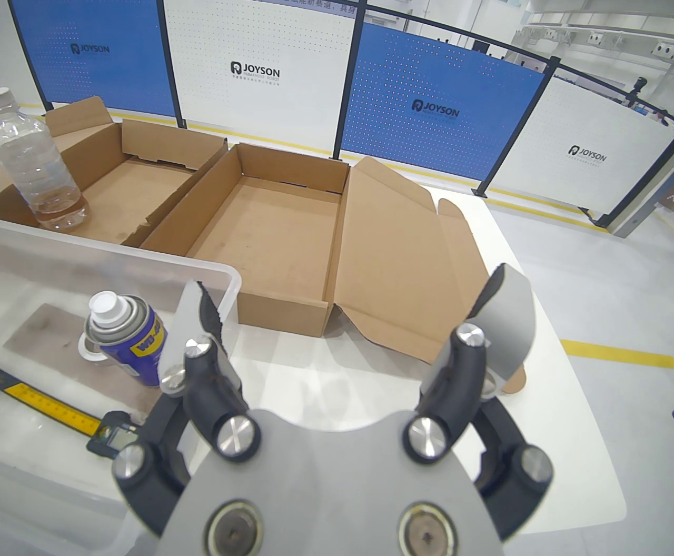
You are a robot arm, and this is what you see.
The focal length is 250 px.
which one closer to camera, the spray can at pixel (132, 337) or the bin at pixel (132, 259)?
The spray can.
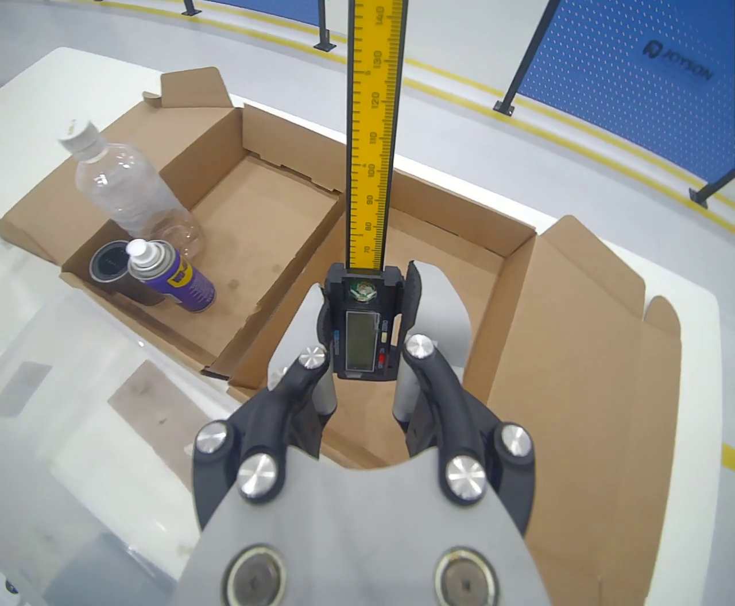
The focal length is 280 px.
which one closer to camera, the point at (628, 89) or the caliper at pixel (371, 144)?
The caliper at pixel (371, 144).
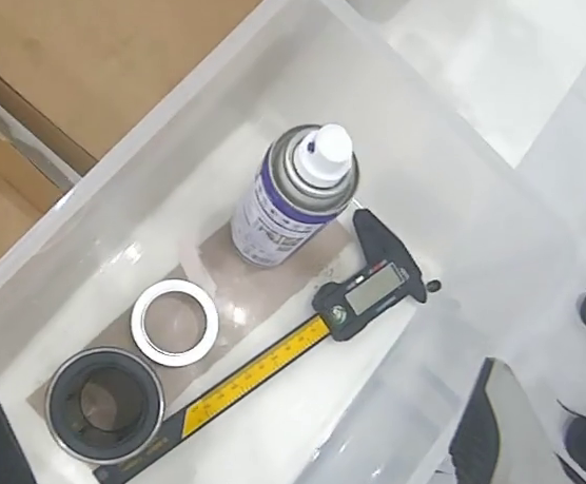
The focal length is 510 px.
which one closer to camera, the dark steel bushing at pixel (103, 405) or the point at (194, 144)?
The dark steel bushing at pixel (103, 405).
